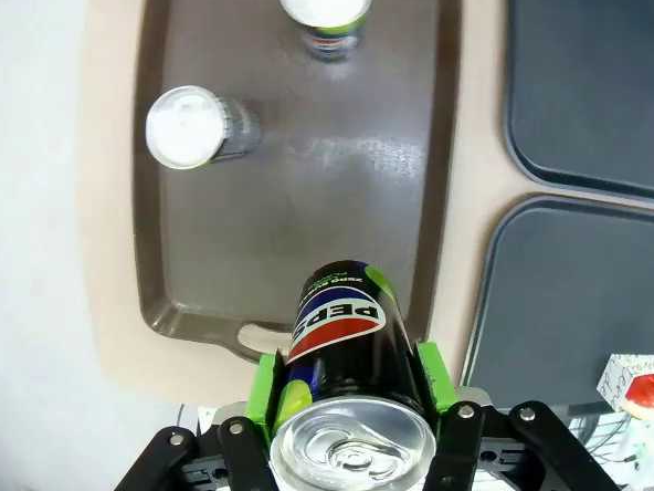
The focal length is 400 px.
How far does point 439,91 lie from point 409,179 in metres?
0.08

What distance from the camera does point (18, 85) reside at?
13.26 inches

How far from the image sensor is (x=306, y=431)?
0.330 feet

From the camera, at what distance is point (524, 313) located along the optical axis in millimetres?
379

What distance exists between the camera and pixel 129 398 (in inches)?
17.42

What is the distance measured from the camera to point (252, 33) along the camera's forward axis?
31.9cm

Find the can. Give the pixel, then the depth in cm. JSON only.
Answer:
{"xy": [345, 336], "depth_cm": 12.7}

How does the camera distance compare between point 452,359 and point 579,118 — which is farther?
point 452,359

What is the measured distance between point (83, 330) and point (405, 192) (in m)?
0.40

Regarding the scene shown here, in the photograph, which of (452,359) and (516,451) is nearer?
(516,451)

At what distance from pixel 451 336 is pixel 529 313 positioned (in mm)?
89

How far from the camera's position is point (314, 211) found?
0.36 metres

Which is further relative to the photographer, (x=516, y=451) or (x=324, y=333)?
(x=324, y=333)

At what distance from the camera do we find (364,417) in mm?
99

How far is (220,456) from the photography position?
0.298 feet

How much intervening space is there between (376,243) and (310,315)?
223 mm

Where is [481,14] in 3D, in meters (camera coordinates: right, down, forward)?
(0.138, -0.212, 0.304)

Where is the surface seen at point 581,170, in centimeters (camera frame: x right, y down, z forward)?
(25.0, -7.7, 33.4)
